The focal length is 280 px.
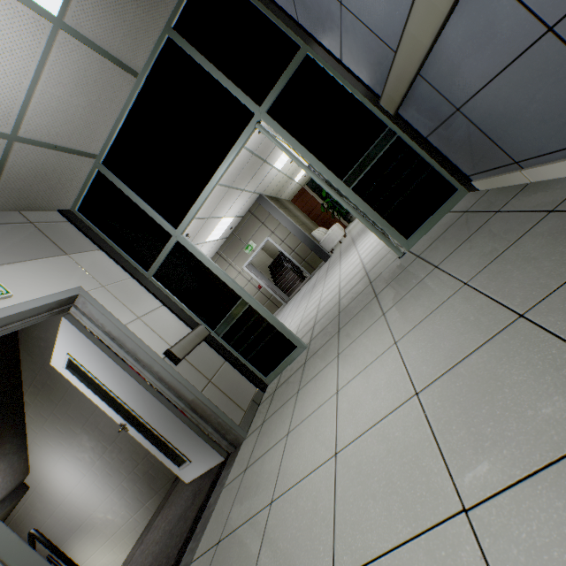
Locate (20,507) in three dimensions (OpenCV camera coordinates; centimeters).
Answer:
(-470, 402, 507)

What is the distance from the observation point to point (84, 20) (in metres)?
2.24

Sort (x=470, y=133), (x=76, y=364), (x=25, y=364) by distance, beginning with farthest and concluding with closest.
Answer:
1. (x=25, y=364)
2. (x=76, y=364)
3. (x=470, y=133)

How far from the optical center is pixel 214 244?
9805mm

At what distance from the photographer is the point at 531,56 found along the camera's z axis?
43.7 inches

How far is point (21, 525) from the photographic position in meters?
5.20

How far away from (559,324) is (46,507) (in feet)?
24.4

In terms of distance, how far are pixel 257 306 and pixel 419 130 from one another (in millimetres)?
2326

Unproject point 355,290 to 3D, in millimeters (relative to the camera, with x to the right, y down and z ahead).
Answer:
(883, 91, 3424)

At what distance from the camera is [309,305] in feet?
18.6

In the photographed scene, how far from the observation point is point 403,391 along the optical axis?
1299mm

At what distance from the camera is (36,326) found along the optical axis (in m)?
3.97

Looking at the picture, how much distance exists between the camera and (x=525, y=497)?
0.66 meters

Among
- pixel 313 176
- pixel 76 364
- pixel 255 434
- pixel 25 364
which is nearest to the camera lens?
pixel 255 434

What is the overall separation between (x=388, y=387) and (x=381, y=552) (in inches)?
26.8

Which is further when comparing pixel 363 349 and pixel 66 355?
pixel 66 355

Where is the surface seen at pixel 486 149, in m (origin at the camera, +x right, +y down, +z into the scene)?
(1.35, -0.88, 1.88)

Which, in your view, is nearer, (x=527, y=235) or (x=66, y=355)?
(x=527, y=235)

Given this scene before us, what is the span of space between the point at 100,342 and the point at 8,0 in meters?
2.58

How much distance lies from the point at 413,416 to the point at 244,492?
138 cm

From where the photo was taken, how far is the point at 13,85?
218 cm

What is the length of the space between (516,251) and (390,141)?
1.77 metres

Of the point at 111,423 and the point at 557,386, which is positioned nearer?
the point at 557,386
